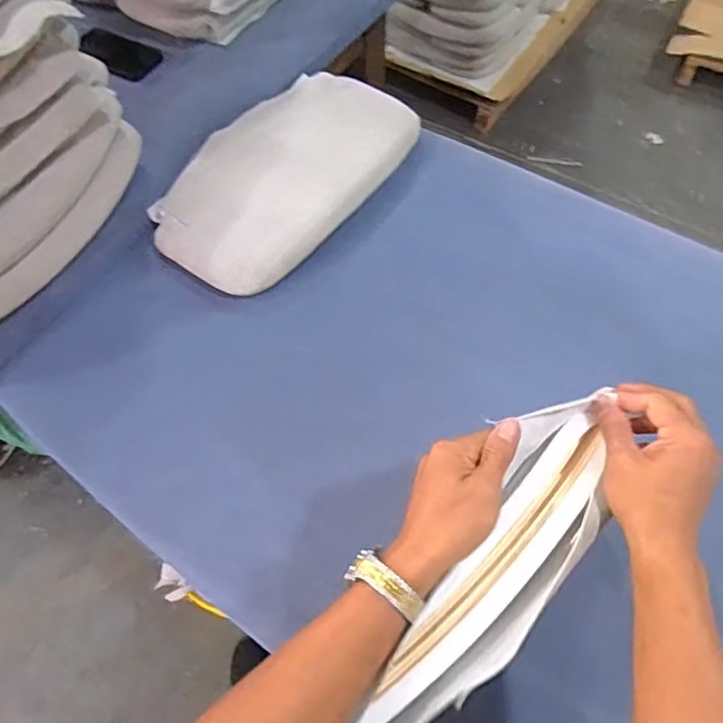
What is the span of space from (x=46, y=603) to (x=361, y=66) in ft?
4.704

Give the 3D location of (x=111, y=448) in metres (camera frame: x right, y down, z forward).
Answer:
(-0.316, 0.110, 0.726)

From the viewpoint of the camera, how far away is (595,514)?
0.428m

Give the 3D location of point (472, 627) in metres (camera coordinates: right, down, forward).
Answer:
(0.082, 0.196, 0.422)

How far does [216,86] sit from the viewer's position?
0.974 meters

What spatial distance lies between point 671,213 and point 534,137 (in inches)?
21.83

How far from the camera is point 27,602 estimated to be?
135.6cm

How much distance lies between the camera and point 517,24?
6.054 feet

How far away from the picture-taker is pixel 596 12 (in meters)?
2.150

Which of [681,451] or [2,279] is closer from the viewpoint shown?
[681,451]

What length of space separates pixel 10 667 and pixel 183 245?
110.9 centimetres

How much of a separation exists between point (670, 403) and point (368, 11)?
3.117 feet

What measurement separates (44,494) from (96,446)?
0.913 metres

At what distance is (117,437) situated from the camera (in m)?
0.730

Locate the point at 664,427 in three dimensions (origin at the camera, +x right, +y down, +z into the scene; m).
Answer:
(0.220, 0.048, 0.417)

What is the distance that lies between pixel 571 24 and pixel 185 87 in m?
1.813

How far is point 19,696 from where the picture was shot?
126.4cm

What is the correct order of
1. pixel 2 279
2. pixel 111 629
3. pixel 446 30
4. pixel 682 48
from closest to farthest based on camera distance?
pixel 2 279 < pixel 111 629 < pixel 446 30 < pixel 682 48

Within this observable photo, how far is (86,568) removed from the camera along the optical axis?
54.14 inches

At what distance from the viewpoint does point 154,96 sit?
3.087ft

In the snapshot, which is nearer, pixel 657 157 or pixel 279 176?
pixel 279 176

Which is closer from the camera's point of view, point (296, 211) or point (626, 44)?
point (296, 211)

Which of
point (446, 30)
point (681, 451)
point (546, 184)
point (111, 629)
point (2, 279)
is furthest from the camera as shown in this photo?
point (446, 30)
